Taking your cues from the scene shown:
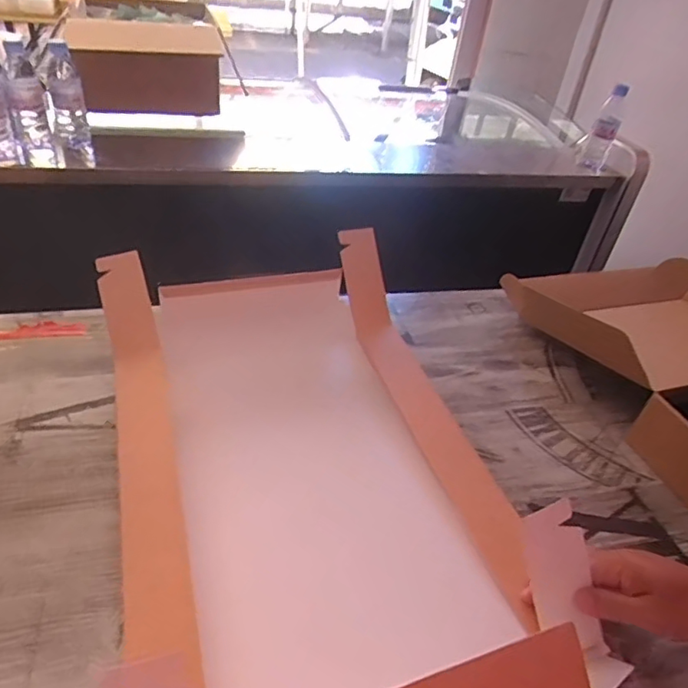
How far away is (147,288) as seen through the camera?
72.4 centimetres

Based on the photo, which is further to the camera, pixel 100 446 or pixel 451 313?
pixel 451 313

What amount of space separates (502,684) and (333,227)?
1.006 m

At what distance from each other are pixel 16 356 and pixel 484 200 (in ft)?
3.238

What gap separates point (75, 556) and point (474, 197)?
1.053m

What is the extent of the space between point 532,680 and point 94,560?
0.388 metres

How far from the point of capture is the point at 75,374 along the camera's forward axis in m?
0.708

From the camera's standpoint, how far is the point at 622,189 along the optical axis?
1.331 m

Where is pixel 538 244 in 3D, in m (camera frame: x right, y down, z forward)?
(0.507, -0.259, 1.435)

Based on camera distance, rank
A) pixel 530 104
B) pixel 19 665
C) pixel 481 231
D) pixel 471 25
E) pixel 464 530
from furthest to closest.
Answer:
pixel 471 25 → pixel 530 104 → pixel 481 231 → pixel 464 530 → pixel 19 665

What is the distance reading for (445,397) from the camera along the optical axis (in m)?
0.746

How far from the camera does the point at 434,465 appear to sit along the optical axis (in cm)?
64.9

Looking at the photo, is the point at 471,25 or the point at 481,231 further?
the point at 471,25

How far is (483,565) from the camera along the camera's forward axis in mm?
562

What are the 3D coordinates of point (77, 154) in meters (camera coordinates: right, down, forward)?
(-0.532, -0.377, 1.097)

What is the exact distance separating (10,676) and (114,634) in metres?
0.079

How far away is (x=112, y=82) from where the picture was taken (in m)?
1.249

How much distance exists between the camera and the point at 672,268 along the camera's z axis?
3.167ft

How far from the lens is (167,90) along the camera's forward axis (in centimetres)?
121.0

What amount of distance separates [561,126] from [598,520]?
1259 millimetres

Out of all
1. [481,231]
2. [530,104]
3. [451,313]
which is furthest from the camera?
[530,104]

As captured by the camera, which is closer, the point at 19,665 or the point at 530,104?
the point at 19,665

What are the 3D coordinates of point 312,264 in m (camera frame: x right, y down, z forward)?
(-0.079, -0.197, 1.363)
